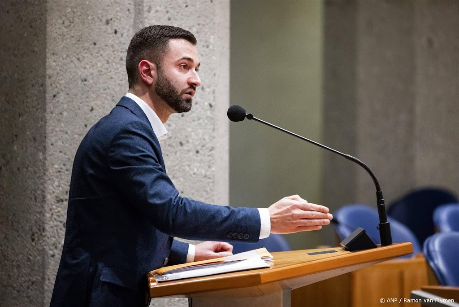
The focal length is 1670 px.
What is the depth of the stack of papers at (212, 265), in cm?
434.7
